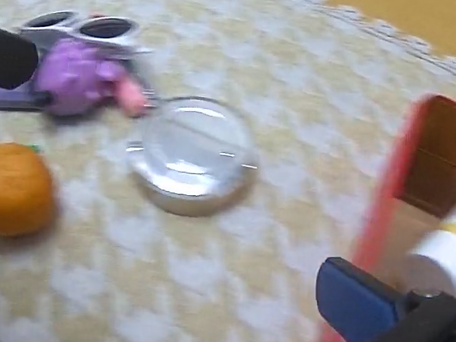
1. Compared with the purple toy at (x=74, y=74), which side is the round silver lid at (x=192, y=158) on in the image, left or right?
(a) left
(b) right
(b) right
2. Picture-wise, does getting the purple toy at (x=74, y=74) to the round silver lid at (x=192, y=158) require moving it down or up?
(a) up
(b) down
(b) down
3. Is the round silver lid at (x=192, y=158) thinner than 10 cm across?
(a) No
(b) Yes
(b) Yes
